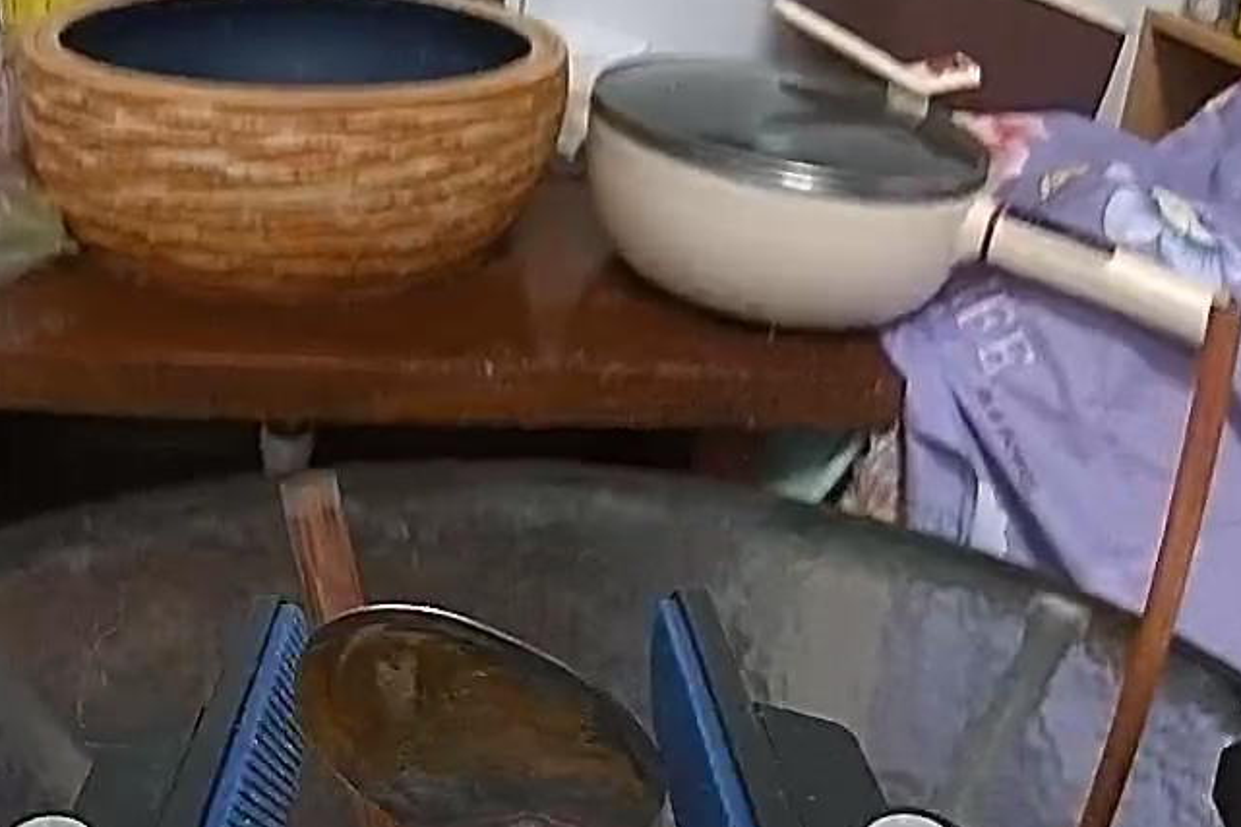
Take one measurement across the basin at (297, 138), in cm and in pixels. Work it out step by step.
True size ≈ 34.4 cm
Edges: (24, 144), (554, 144)
Apparent size = 554 - 24 = 530 px
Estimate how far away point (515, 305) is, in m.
0.773
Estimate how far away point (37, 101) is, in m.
0.712
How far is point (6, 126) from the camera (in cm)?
81.1
